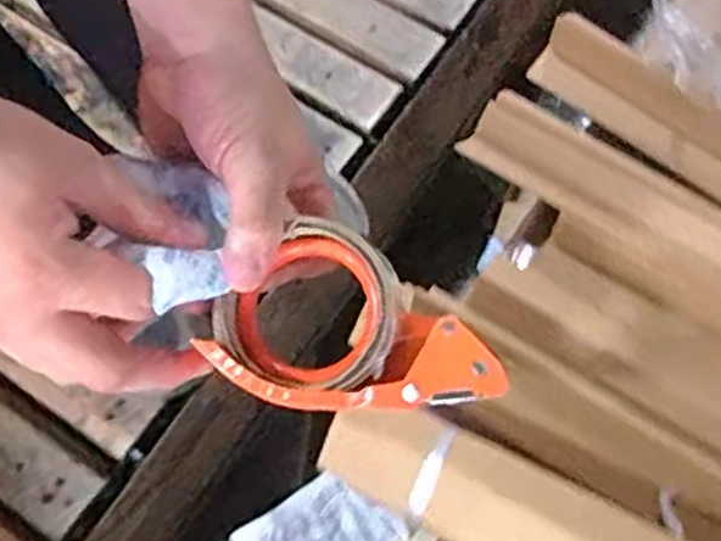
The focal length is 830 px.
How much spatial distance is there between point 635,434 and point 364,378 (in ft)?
1.279

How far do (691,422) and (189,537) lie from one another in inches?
26.51

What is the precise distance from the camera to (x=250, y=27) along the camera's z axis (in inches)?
15.95

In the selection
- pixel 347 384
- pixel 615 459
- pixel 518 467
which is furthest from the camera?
pixel 615 459

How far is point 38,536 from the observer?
39.83 inches

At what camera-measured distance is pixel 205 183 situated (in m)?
0.421

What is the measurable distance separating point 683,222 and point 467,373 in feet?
1.665

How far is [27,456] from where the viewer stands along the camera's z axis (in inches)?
41.19

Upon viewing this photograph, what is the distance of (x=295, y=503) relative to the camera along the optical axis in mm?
770

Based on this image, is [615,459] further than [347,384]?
Yes

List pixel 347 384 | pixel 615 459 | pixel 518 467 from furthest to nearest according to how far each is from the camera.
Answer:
1. pixel 615 459
2. pixel 518 467
3. pixel 347 384

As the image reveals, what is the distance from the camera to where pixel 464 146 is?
32.92 inches

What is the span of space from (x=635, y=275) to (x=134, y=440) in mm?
626

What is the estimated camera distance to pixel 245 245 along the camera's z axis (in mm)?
384

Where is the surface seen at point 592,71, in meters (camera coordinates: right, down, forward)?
(0.259, -0.221, 0.880)

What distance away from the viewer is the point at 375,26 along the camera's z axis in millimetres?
1191

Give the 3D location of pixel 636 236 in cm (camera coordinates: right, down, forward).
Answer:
(27.8, -3.4, 80.1)

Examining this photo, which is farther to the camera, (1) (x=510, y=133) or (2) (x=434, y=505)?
(1) (x=510, y=133)

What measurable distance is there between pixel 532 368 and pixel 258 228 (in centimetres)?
39.4

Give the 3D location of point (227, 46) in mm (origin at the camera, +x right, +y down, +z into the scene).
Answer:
(-62, -108, 398)

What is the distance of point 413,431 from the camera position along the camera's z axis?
0.610 m

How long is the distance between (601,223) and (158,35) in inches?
20.45
